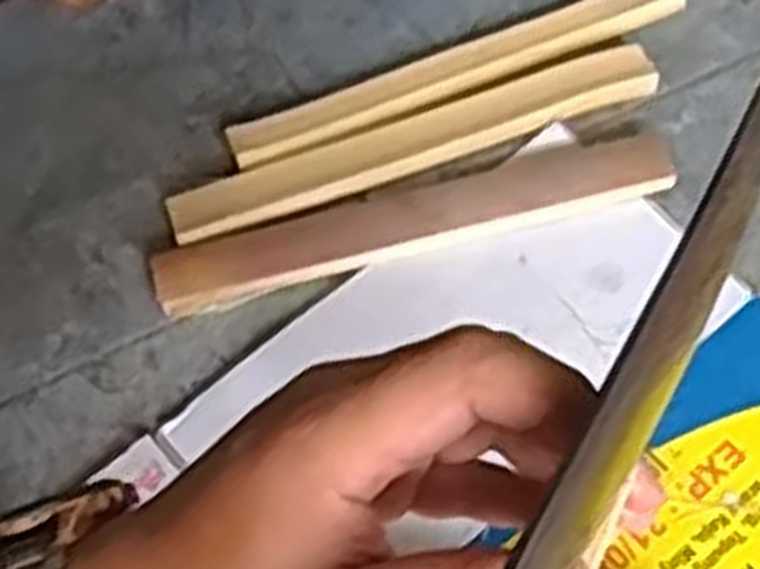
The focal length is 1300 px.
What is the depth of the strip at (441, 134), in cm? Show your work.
Endpoints: (169, 227), (652, 63)
Physical size: about 27.5 cm
Apparent size = sqrt((652 - 169)^2 + (227 - 63)^2) = 510 px
Depth = focal length * physical size / apparent size = 1300 * 27.5 / 510 = 70.1 cm
